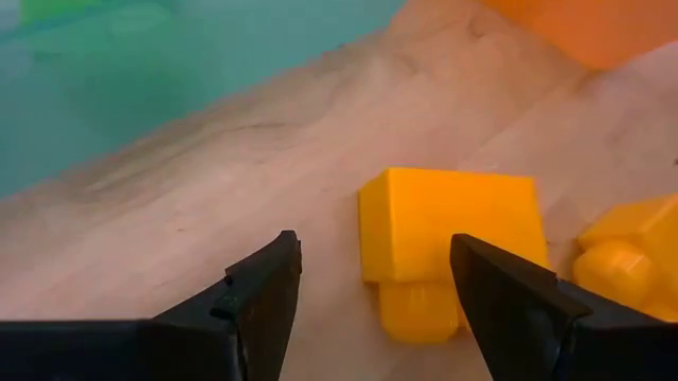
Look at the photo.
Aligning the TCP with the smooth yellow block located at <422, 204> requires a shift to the right.
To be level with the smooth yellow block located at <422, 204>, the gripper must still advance 1 cm.
